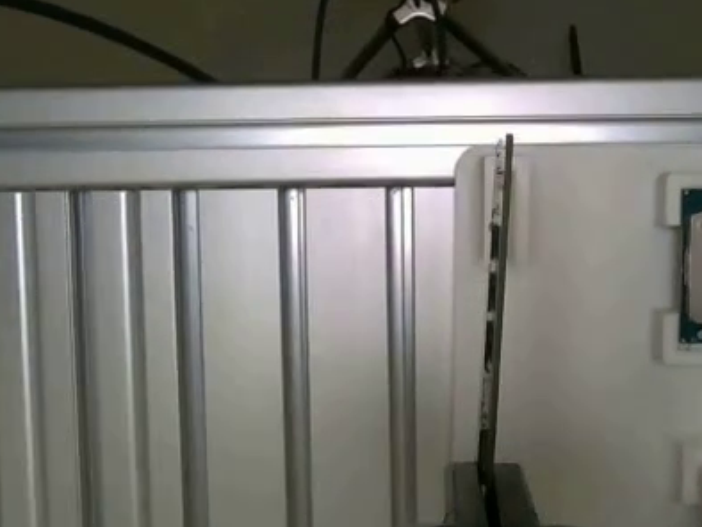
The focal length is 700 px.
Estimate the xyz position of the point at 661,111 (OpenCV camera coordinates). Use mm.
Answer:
(109, -53, 232)

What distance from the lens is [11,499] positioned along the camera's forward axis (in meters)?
0.282

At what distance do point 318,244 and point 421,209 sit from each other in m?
0.040

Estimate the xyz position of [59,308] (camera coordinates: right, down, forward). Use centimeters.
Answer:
(-10.6, 1.6, 27.2)

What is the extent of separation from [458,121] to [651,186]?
70mm

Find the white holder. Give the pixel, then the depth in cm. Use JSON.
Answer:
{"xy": [613, 376], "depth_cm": 23.7}

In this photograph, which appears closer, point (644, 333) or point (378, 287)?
point (644, 333)

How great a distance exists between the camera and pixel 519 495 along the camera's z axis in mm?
131

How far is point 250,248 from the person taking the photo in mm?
260

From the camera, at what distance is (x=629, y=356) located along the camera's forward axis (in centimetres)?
23.5

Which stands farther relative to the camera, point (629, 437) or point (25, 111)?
point (25, 111)

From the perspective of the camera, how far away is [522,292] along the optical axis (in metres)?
0.239

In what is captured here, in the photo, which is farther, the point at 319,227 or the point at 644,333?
the point at 319,227

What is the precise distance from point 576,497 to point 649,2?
97.7 centimetres

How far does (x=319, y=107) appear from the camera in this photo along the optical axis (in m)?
0.250

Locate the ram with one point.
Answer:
(496, 303)

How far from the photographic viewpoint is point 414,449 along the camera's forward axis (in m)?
0.260

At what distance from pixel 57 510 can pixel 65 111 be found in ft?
0.486

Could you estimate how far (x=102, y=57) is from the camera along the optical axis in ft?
3.754
